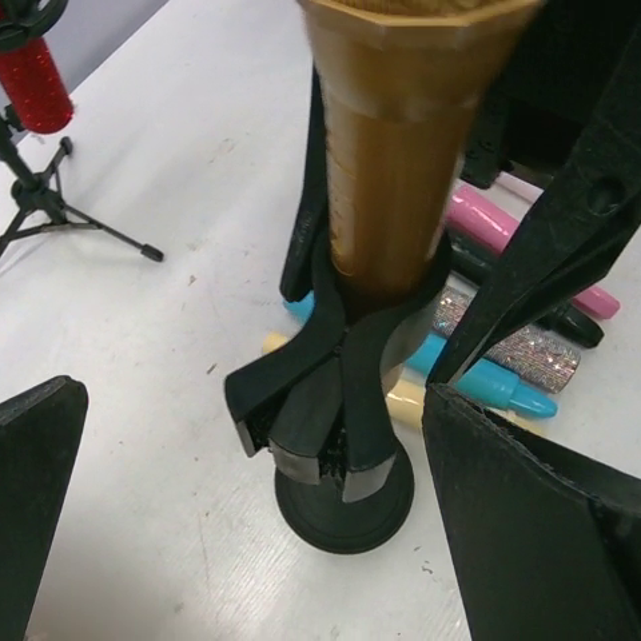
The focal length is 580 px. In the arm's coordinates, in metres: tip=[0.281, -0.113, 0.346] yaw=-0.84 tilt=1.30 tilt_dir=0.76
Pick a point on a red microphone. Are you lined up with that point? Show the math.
Red microphone: pixel (24, 67)
Spot straight below the gripper: (263, 419)
Error right in the image ~ -0.165 m
Error up in the image ~ 0.250 m
Image right, in the arm's axes = (cos(yaw), sin(yaw)) = (cos(-0.84), sin(-0.84)) = (0.667, -0.745)
Image up, in the arm's axes = (-sin(yaw), cos(yaw)) = (0.745, 0.667)
Move = error right * image right + error up * image up = -0.165 * (0.667, -0.745) + 0.250 * (0.745, 0.667) = (0.076, 0.290) m
Target = tip + move = (0.281, -0.113) + (0.076, 0.290) = (0.357, 0.177) m
Length of the move = sqrt(0.076**2 + 0.290**2) = 0.300 m
Lined up (within 0.02 m)? 0.300 >= 0.02, so no
